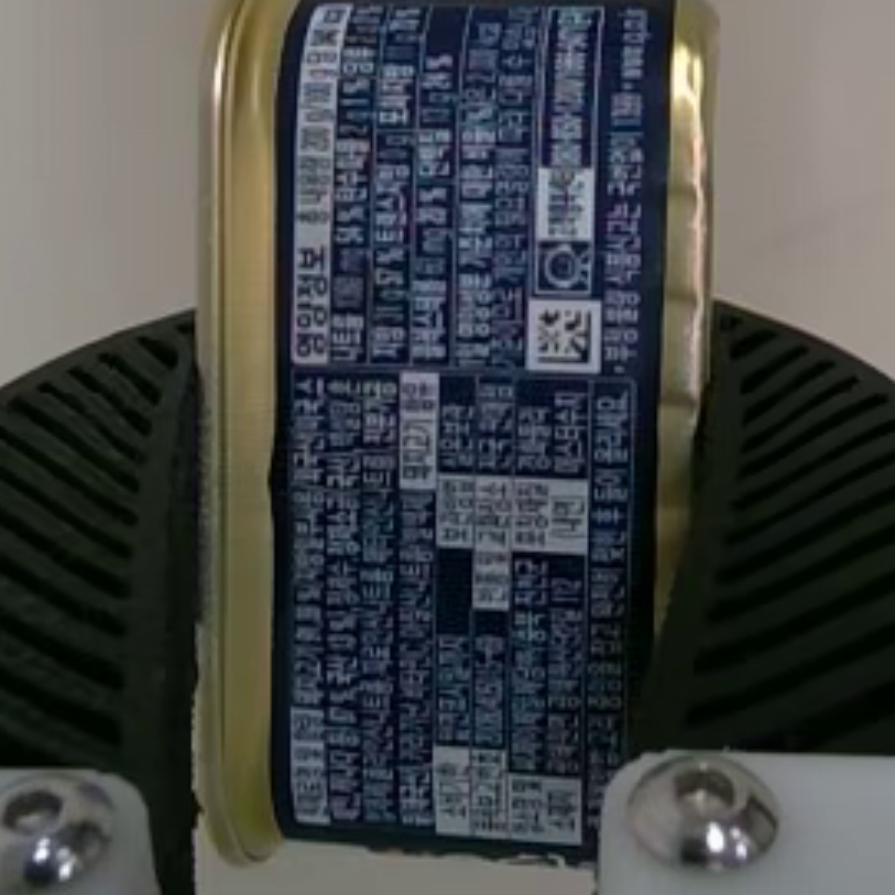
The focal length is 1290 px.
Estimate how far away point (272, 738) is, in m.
0.119
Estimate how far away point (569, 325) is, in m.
0.115
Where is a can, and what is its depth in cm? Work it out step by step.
Position in the image: (457, 183)
Opposite edges: (203, 418), (695, 429)
Apparent span = √((695 - 203)² + (429 - 418)²) = 492 px
True span ≈ 4.5 cm
Distance from the camera = focal length × true span / apparent span = 1290 × 4.5 / 492 = 11.8 cm
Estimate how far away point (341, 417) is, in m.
0.118
